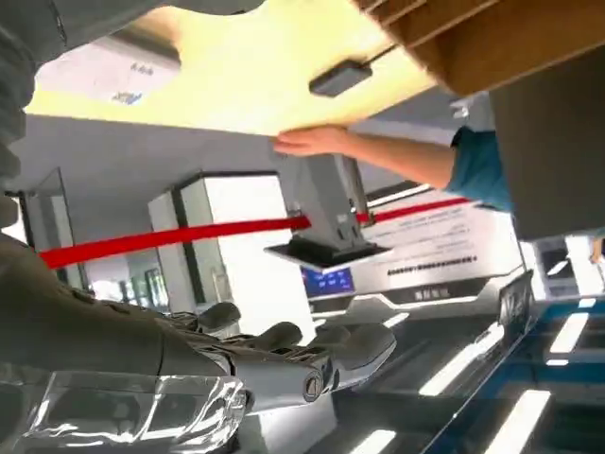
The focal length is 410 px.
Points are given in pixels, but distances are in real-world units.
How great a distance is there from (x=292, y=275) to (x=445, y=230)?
3548mm

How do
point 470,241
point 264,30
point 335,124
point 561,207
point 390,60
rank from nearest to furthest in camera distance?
1. point 561,207
2. point 264,30
3. point 390,60
4. point 335,124
5. point 470,241

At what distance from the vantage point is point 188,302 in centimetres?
389.3

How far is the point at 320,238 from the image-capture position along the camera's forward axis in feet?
5.364

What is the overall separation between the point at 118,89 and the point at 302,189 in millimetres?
1305

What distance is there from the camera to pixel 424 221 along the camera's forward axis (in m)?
6.772

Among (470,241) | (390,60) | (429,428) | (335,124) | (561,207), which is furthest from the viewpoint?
(470,241)

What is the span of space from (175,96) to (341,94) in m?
0.250

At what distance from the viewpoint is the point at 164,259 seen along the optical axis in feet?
13.459

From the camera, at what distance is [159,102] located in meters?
0.490

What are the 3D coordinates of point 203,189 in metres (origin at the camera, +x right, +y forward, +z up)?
(-0.864, 3.554, 0.326)

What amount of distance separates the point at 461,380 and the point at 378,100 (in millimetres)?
4047

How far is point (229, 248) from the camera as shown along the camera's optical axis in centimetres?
355.6

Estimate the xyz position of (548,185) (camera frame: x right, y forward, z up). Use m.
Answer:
(0.186, 0.311, 0.031)

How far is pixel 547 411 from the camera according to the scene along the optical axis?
3312 mm

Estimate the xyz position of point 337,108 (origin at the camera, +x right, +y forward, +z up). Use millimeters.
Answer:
(58, 673, 195)

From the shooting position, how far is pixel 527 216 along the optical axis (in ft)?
1.054

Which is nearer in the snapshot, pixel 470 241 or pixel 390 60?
pixel 390 60

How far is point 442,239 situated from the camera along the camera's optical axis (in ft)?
21.814

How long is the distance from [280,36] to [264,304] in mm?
3407

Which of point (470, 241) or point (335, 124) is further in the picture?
point (470, 241)

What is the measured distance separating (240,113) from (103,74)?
0.835 feet

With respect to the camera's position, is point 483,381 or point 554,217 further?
point 483,381
